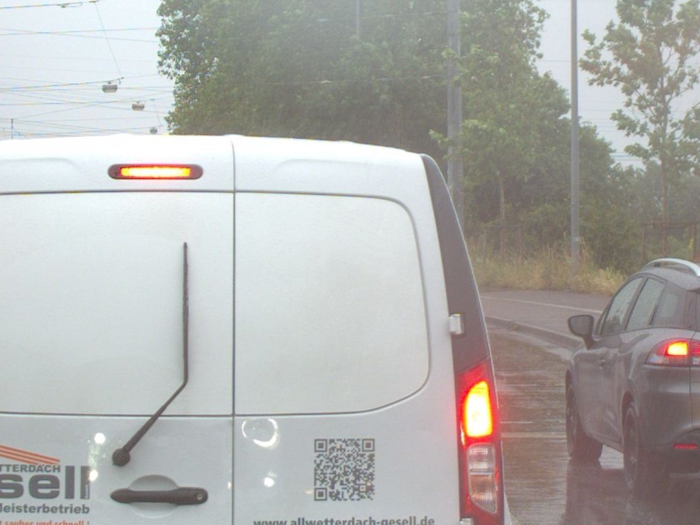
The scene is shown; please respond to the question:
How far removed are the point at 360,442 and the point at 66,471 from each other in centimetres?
72

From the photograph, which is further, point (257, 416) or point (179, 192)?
point (179, 192)

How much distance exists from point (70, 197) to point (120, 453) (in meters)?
0.64

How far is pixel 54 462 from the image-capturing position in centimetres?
577

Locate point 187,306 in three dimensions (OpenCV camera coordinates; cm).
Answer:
(-40, 11, 579)

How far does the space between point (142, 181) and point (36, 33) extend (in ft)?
1.45

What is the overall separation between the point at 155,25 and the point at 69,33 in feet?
0.68

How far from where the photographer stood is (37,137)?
5.81m

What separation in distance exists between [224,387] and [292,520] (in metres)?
0.37

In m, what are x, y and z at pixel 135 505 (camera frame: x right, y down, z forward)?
(-0.52, 0.59, 5.75)

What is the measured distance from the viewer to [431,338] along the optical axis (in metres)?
5.83

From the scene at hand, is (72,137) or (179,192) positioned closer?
(72,137)

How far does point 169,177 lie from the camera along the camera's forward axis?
5881 millimetres

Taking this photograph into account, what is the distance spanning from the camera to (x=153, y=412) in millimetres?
5766

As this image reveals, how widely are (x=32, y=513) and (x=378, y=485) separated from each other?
0.85 m

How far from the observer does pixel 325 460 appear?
5.77 meters

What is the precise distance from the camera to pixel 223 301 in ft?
19.0

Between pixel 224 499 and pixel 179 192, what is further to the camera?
pixel 179 192

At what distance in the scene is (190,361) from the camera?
575cm

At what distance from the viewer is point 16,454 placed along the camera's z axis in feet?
18.8

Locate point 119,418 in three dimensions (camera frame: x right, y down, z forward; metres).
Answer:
(-0.56, 0.38, 5.77)
